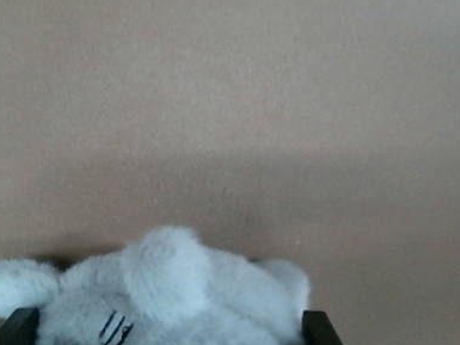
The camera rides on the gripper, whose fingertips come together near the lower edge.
**Do you know how far the fingertips are from the pale grey fluffy plush toy at (170, 344)?**
That's about 4.3 centimeters.

